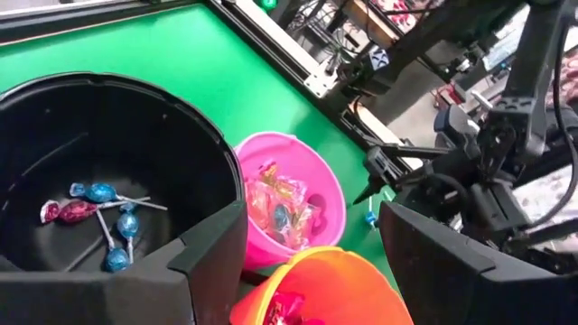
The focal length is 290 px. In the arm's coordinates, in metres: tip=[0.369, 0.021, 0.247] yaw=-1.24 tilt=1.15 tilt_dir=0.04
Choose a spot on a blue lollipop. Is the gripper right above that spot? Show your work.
Blue lollipop: at (101, 193)
Spot straight below the gripper: below the picture
Gap right in the picture ≈ -0.092 m
Gap up in the picture ≈ 0.114 m
Picture right, in the arm's axes = (cos(yaw), sin(yaw)) = (cos(-1.24), sin(-1.24)) = (0.325, -0.946)
Picture up, in the arm's axes = (-sin(yaw), cos(yaw)) = (0.946, 0.325)
Move = gap right × picture right + gap up × picture up = -0.092 × (0.325, -0.946) + 0.114 × (0.946, 0.325) = (0.078, 0.124) m
Target = tip + move = (0.369, 0.021) + (0.078, 0.124) = (0.447, 0.145) m
Length of the move = √(0.078² + 0.124²) = 0.146 m
Lined up (within 0.02 m)? 0.146 ≥ 0.02, so no
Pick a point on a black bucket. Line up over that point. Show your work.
Black bucket: at (97, 127)
Spot straight below the gripper: below the picture
Gap right in the picture ≈ -0.114 m
Gap up in the picture ≈ 0.143 m
Picture right, in the arm's axes = (cos(yaw), sin(yaw)) = (cos(-1.24), sin(-1.24)) = (0.325, -0.946)
Picture up, in the arm's axes = (-sin(yaw), cos(yaw)) = (0.946, 0.325)
Move = gap right × picture right + gap up × picture up = -0.114 × (0.325, -0.946) + 0.143 × (0.946, 0.325) = (0.098, 0.154) m
Target = tip + move = (0.369, 0.021) + (0.098, 0.154) = (0.467, 0.175) m
Length of the move = √(0.098² + 0.154²) = 0.183 m
Lined up before the move (within 0.02 m)? 0.183 ≥ 0.02, so no
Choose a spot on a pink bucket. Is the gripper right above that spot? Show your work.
Pink bucket: at (275, 145)
Spot straight below the gripper: below the picture
Gap right in the picture ≈ 0.062 m
Gap up in the picture ≈ 0.196 m
Picture right, in the arm's axes = (cos(yaw), sin(yaw)) = (cos(-1.24), sin(-1.24)) = (0.325, -0.946)
Picture up, in the arm's axes = (-sin(yaw), cos(yaw)) = (0.946, 0.325)
Move = gap right × picture right + gap up × picture up = 0.062 × (0.325, -0.946) + 0.196 × (0.946, 0.325) = (0.206, 0.005) m
Target = tip + move = (0.369, 0.021) + (0.206, 0.005) = (0.575, 0.026) m
Length of the move = √(0.206² + 0.005²) = 0.206 m
Lined up (within 0.02 m)? 0.206 ≥ 0.02, so no
